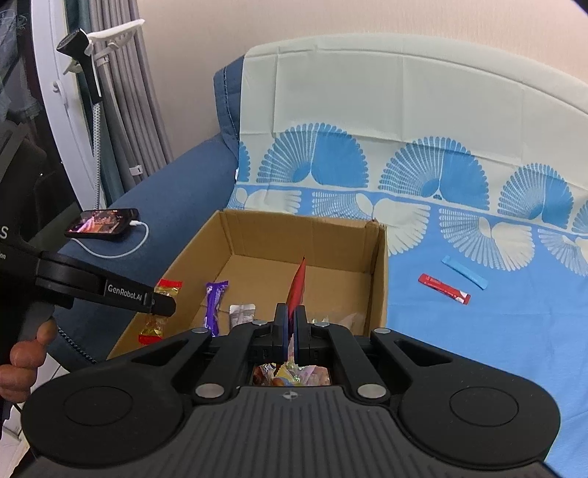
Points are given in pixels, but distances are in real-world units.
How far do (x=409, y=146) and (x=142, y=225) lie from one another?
1.903 ft

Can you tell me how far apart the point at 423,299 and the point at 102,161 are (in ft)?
3.310

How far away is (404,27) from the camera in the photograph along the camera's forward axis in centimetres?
53.2

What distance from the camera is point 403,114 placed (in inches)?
21.29

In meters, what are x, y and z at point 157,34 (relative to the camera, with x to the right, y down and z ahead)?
(-0.518, -0.821, 0.727)

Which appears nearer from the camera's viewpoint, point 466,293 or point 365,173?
point 466,293

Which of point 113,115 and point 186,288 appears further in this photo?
point 113,115

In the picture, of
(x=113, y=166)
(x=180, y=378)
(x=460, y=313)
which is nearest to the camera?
(x=180, y=378)

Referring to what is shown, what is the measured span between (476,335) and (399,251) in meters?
0.234

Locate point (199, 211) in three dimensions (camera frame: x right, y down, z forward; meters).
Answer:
(-0.199, -0.076, 0.567)

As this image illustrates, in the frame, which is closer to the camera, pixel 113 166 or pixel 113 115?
pixel 113 115

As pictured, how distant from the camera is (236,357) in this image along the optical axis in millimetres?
75

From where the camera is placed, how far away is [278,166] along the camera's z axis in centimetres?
65.3

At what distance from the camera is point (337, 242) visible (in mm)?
444

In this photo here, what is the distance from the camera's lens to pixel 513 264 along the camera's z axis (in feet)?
1.457

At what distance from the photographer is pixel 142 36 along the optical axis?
28.89 inches

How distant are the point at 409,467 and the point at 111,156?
1.039m

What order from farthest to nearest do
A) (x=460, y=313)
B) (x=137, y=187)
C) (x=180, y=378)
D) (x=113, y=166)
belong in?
1. (x=113, y=166)
2. (x=137, y=187)
3. (x=460, y=313)
4. (x=180, y=378)

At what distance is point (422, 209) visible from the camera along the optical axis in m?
0.566

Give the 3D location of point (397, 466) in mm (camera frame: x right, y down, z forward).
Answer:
(18, 38, 34)

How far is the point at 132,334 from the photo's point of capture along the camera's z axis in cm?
28.9

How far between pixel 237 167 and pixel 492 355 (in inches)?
27.63

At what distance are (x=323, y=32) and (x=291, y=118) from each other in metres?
0.322
